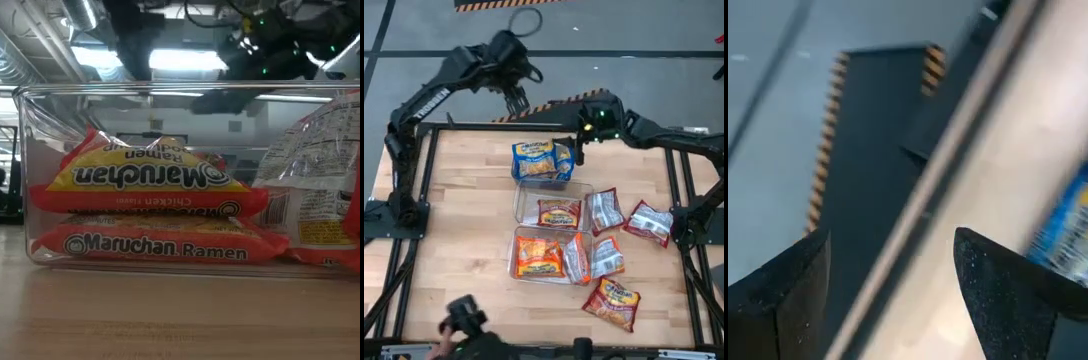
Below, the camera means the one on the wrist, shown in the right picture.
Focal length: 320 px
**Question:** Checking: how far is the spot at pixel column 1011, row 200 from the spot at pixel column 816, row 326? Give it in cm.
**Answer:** 35.2

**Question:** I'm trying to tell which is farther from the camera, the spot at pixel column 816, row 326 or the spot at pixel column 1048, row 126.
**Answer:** spot at pixel column 1048, row 126

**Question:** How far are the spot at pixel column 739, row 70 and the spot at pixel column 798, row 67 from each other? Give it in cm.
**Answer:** 39.6

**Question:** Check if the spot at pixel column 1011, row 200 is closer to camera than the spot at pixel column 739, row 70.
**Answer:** yep

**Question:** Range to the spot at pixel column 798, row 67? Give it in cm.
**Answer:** 158.7

